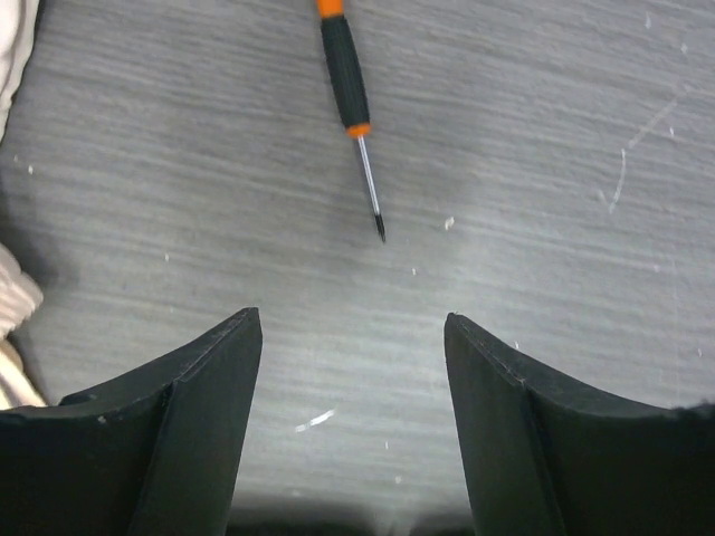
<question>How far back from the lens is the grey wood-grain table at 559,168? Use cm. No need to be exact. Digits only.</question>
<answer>20</answer>
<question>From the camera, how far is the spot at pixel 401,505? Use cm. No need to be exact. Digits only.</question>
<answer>25</answer>
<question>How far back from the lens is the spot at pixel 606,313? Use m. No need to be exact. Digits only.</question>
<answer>0.23</answer>
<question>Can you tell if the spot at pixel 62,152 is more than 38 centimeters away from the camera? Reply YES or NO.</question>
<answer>NO</answer>
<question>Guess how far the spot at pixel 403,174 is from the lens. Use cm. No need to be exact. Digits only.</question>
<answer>20</answer>
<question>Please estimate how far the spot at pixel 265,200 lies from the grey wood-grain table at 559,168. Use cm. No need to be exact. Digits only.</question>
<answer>14</answer>
